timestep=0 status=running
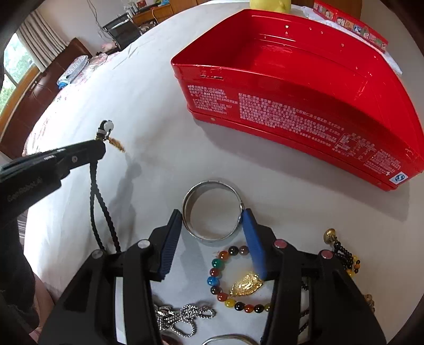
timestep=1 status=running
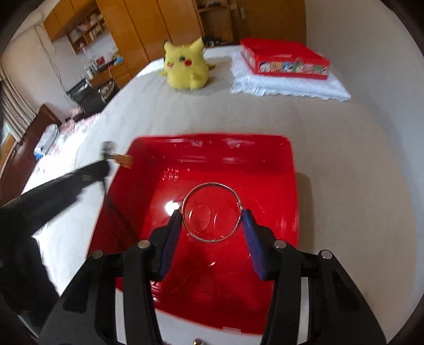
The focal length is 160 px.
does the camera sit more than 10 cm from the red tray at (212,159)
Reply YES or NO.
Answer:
YES.
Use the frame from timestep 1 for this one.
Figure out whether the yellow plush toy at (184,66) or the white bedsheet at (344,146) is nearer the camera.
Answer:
The closer one is the white bedsheet.
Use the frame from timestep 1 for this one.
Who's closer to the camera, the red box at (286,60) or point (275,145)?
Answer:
The nearer one is point (275,145).
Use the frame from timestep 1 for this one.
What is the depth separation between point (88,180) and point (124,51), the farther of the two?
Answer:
That's about 128.8 cm.
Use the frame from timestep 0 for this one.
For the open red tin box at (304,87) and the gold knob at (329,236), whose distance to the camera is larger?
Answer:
Looks like the gold knob.
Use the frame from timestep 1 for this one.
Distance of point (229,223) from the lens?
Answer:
21.9 cm.
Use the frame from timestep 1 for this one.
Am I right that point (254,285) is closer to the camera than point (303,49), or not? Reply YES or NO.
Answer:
YES.
